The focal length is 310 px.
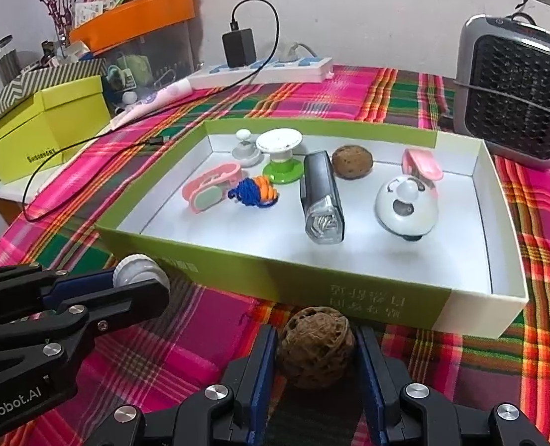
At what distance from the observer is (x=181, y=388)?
0.421 ft

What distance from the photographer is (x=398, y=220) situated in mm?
166

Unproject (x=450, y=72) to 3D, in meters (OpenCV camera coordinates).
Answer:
(0.318, -0.297, 0.460)

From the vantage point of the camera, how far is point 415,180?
0.179 m

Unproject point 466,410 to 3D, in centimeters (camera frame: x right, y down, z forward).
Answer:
(5.1, 5.1, 6.0)

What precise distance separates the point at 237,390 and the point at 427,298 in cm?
8.2

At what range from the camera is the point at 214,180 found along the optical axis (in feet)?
0.717

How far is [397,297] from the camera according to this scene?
11.5 cm

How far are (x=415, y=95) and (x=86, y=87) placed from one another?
51.7cm

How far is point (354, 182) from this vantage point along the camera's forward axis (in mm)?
218

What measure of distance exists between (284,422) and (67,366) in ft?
0.294

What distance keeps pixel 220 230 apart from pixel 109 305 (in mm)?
99

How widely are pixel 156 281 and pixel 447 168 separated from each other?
0.217 metres

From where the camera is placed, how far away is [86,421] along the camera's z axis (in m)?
0.116

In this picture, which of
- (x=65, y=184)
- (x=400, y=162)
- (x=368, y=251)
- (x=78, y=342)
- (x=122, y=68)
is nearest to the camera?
(x=78, y=342)

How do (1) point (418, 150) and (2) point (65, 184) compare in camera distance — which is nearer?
(1) point (418, 150)

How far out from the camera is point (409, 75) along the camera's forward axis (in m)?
0.425

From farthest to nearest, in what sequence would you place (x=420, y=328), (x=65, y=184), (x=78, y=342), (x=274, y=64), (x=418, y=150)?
(x=274, y=64) → (x=65, y=184) → (x=418, y=150) → (x=420, y=328) → (x=78, y=342)

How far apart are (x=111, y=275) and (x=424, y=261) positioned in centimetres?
17.0

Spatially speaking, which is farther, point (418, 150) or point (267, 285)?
point (418, 150)

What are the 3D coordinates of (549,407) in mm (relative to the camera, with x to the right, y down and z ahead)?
(127, 84, 78)

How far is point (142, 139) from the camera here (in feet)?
1.205

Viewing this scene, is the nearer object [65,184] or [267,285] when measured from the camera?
[267,285]
